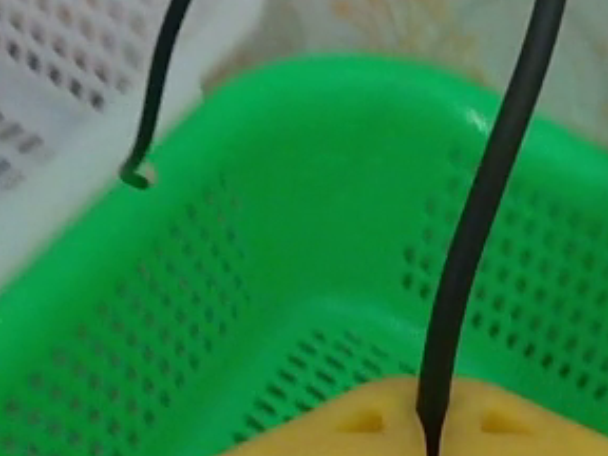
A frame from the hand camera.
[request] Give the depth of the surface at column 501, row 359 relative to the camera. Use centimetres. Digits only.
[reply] 30.1
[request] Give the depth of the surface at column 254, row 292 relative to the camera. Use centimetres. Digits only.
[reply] 28.9
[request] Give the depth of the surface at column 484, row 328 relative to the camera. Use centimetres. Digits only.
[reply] 29.9
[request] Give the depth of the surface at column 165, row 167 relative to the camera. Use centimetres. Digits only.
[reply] 22.5
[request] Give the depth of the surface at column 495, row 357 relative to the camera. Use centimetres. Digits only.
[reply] 30.2
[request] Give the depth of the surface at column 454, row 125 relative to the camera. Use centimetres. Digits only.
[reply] 25.5
